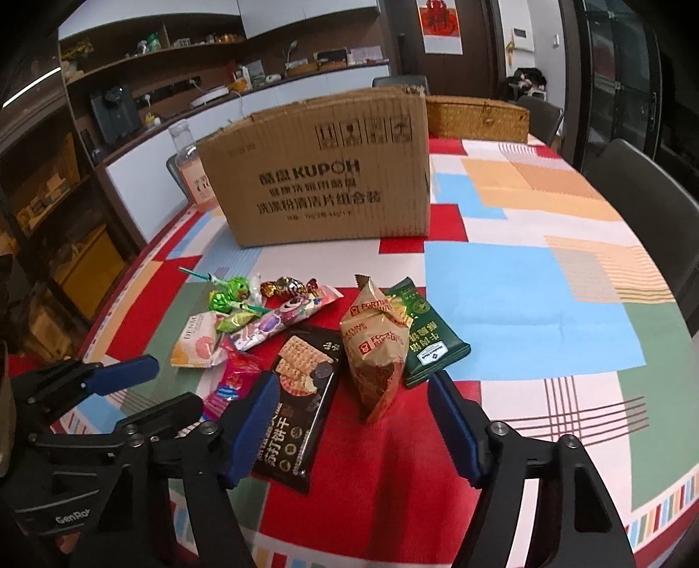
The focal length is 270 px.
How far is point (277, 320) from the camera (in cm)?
21.1
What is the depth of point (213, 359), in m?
0.197
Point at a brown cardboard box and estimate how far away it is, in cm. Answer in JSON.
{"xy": [336, 166], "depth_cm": 22.3}
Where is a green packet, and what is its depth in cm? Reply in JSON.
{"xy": [435, 346], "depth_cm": 17.8}
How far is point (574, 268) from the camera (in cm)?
21.4
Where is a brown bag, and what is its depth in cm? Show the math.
Position in the image: (375, 332)
Endpoints: (346, 353), (408, 338)
Span in pixels = √((408 - 346)² + (353 - 338)²) = 64 px
True span ≈ 3.5 cm
Distance from the camera = focal length × true span / span in pixels = 270 × 3.5 / 64 = 14.8 cm
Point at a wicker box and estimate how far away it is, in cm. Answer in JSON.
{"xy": [452, 117], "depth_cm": 46.3}
